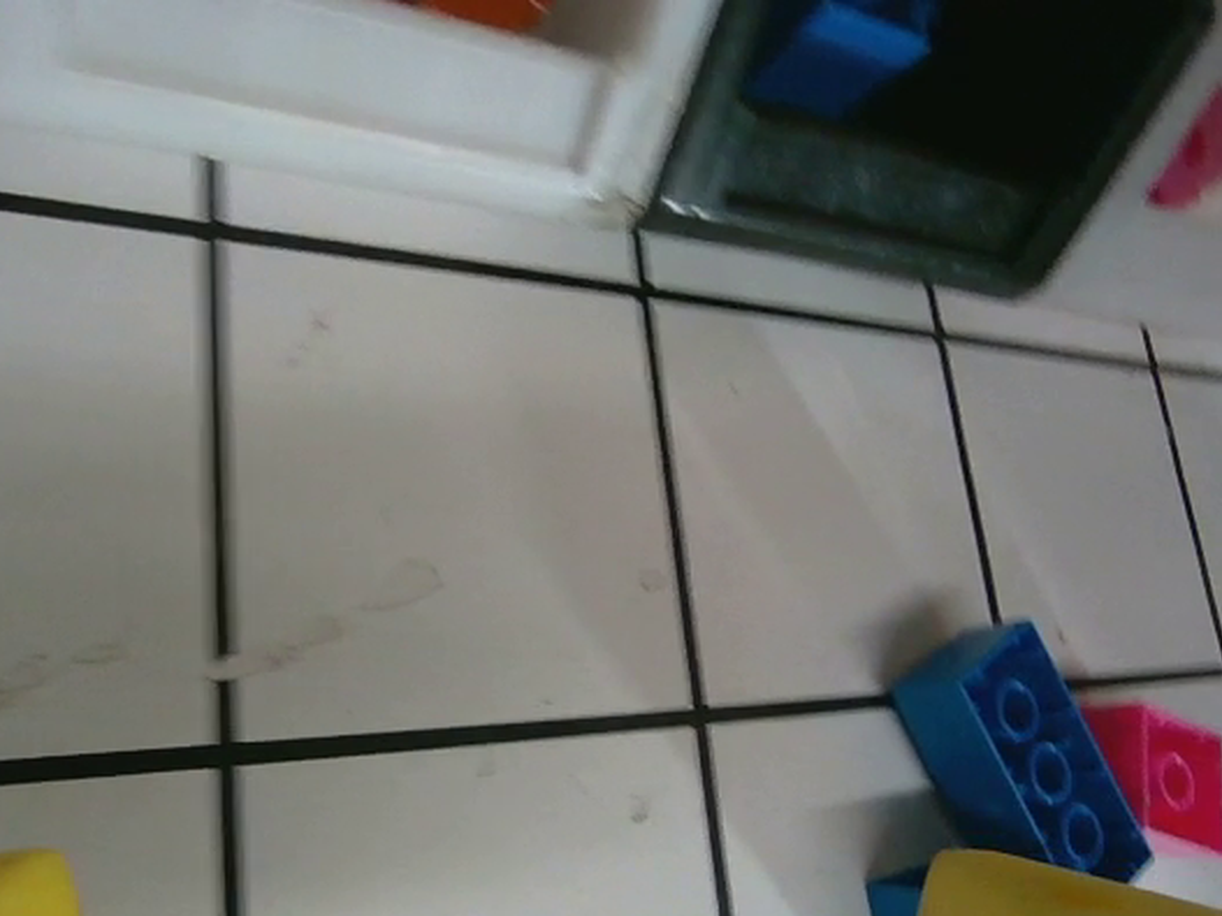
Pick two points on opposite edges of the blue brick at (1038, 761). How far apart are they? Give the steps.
Real size ≈ 3.7 cm
Edges: (947, 809), (1089, 735)
Apparent size = √((1089 - 947)² + (809 - 735)²) = 160 px
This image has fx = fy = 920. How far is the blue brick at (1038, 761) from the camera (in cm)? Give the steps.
Depth = focal length · real size / apparent size = 920 · 3.7 / 160 = 21.3 cm
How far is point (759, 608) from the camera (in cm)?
21.1
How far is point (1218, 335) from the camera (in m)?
0.271
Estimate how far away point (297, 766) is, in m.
0.162
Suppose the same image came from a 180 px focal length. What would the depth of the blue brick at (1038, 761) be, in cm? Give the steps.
Depth = focal length · real size / apparent size = 180 · 3.7 / 160 = 4.2 cm
